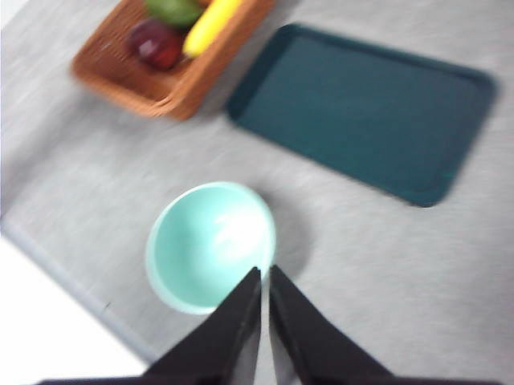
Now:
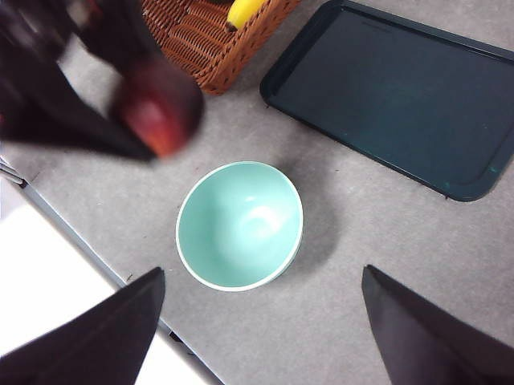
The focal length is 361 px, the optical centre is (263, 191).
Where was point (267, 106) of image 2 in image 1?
[233, 128]
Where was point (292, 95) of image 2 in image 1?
[258, 115]
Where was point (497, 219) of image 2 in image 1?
[457, 222]
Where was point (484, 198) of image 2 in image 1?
[444, 202]
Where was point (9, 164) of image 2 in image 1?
out of view
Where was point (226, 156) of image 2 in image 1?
[197, 178]
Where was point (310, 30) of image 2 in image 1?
[271, 53]
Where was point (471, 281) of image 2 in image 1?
[438, 284]
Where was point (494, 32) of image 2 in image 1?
[442, 46]
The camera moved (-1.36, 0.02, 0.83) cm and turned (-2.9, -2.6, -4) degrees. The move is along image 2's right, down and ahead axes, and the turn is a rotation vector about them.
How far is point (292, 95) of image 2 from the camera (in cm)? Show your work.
In image 1: (258, 115)
Lens distortion: small
Without the rotation = (258, 115) rotated by (2.9, 2.6, 4) degrees = (280, 96)
Parallax in x = 280 − 292 = -12 px
Pixels from centre = 280 − 263 = 17 px
Depth = (focal length × move right − pixels from centre × move ahead) / parallax = (361 × (-1.36) − 17 × 0.83) / (-12) = (-490.96 − 14.11) / (-12) = -505.07 / (-12) = 42.1 cm
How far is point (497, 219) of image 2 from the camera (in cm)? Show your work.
In image 1: (457, 222)
Lens distortion: small
Without the rotation = (457, 222) rotated by (2.9, 2.6, 4) degrees = (476, 219)
Parallax in x = 476 − 497 = -21 px
Pixels from centre = 476 − 263 = 213 px
Depth = (focal length × move right − pixels from centre × move ahead) / parallax = (361 × (-1.36) − 213 × 0.83) / (-21) = (-490.96 − 176.79) / (-21) = -667.75 / (-21) = 31.8 cm
